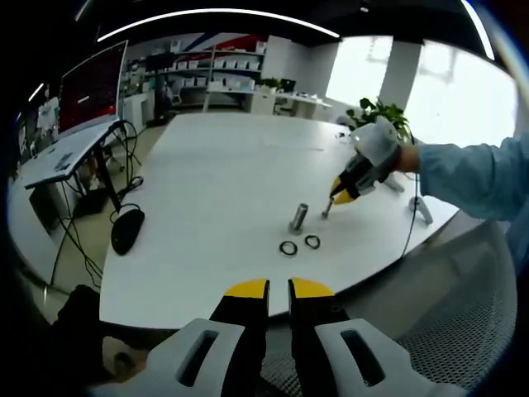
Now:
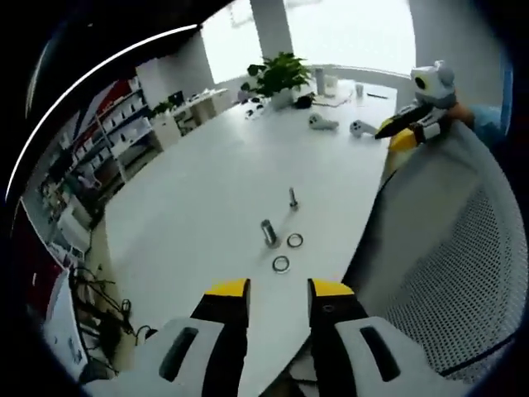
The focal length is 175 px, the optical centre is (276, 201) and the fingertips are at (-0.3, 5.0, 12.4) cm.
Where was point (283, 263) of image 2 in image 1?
[291, 249]
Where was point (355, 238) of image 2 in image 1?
[361, 276]
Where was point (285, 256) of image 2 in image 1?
[296, 246]
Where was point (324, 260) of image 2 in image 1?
[328, 271]
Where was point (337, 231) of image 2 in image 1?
[350, 259]
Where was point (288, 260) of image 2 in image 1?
[297, 250]
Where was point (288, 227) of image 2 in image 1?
[313, 227]
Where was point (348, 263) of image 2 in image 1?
[346, 286]
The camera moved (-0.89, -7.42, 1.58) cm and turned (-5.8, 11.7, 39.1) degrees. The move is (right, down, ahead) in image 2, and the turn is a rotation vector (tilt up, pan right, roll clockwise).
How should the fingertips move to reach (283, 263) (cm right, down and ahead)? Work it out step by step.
Same point in image 1: (291, 249)
Lens distortion: small
With the camera's turn undone = (291, 249) rotated by (5.8, -11.7, -39.1) degrees = (278, 223)
Shift in y = 223 - 263 = -40 px
Pixels from centre = 223 - 201 = 22 px
Depth = (focal length × move down - pixels from centre × move ahead) / shift = (175 × (-7.42) - 22 × 1.58) / (-40) = (-1298.5 - 34.76) / (-40) = -1333.26 / (-40) = 33.3 cm
Right of the camera ≈ 1.5 cm
Down from the camera ≈ 12.3 cm
Offset = (right, down, depth) - fingertips = (1.5, 12.3, 33.3) - (-0.3, 5.0, 12.4) = (1.8, 7.3, 20.9) cm
Is that point where the fingertips would close? no
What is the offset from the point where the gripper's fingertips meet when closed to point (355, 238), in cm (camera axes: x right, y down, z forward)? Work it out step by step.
Same point in image 1: (361, 276)
Lens distortion: too large to triangulate
Depth by eye ≈ 32.7 cm
Right of the camera ≈ 16.3 cm
Down from the camera ≈ 7.6 cm
Offset = (right, down, depth) - fingertips = (16.3, 7.6, 32.7) - (-0.3, 5.0, 12.4) = (16.6, 2.6, 20.3) cm
Is that point where the fingertips would close? no
